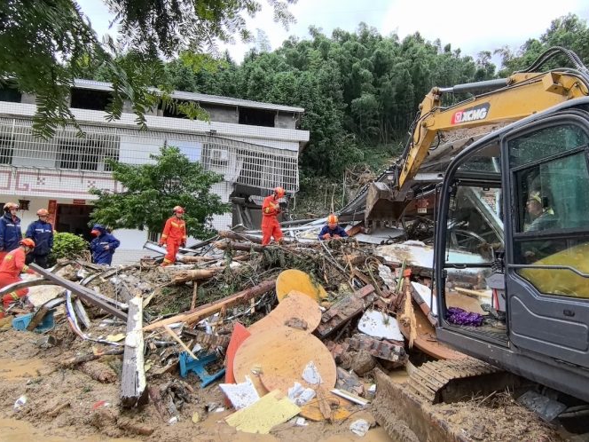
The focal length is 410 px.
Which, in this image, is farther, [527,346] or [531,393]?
[531,393]

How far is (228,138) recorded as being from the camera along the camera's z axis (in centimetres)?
1720

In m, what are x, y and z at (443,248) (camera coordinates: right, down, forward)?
(1.29, 0.24, 3.50)

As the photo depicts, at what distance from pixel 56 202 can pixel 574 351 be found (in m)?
18.6

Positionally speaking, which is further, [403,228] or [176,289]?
[403,228]

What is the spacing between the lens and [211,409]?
13.2 ft

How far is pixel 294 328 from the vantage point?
4.90 meters

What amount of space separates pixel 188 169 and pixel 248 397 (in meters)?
9.29

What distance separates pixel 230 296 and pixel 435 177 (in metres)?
5.84

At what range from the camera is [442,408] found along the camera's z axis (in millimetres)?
2618

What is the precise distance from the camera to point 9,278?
6.97 metres

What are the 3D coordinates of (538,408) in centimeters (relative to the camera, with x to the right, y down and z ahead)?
(155, 119, 254)

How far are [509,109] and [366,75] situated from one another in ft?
79.3

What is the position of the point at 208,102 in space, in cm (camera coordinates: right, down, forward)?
(-391, -537, 1858)

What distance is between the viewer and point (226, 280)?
634cm

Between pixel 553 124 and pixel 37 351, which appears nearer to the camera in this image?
pixel 553 124

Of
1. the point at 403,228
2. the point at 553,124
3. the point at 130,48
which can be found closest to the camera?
the point at 130,48

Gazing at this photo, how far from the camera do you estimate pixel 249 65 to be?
80.4ft

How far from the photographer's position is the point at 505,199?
2555 millimetres

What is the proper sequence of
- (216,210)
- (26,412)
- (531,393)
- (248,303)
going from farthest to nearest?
(216,210) → (248,303) → (26,412) → (531,393)

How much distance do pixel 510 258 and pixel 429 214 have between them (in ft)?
27.8

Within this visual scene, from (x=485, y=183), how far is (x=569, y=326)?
1.86 metres

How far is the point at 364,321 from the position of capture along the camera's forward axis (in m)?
5.49
